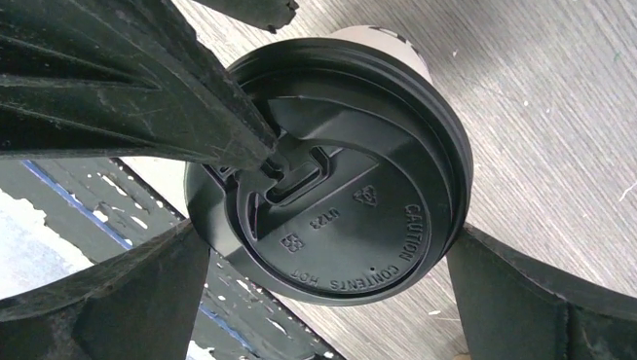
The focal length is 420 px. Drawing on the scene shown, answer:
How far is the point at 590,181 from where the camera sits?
0.222 meters

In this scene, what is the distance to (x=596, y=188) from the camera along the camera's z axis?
0.223 m

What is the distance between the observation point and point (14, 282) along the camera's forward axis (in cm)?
40.5

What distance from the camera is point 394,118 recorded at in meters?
0.102

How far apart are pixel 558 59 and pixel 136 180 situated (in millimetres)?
274

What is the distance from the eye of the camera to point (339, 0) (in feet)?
0.677

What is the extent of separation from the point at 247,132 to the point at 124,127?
0.027m

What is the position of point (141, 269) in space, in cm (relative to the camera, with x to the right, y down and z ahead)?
(-4.1, 2.1, 9.9)

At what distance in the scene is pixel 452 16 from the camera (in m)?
0.197

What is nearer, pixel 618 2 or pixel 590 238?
pixel 618 2

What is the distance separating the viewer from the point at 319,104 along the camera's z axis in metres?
0.101

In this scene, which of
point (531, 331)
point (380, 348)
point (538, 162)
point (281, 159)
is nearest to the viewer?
point (531, 331)

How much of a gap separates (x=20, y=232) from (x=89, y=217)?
80 millimetres

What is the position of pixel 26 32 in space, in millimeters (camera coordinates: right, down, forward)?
(-49, -25, 72)

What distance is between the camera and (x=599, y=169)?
218 millimetres

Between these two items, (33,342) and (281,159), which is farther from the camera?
(281,159)

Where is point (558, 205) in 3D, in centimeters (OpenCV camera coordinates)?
(13.7, 1.5, 23.4)

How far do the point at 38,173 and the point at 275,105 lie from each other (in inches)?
11.62

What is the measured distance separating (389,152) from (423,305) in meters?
0.227

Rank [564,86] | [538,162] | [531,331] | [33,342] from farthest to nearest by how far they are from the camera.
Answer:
1. [538,162]
2. [564,86]
3. [531,331]
4. [33,342]

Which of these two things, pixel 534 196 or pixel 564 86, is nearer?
pixel 564 86

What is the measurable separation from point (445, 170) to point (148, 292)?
0.260 ft

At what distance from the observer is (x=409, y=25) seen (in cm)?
20.4
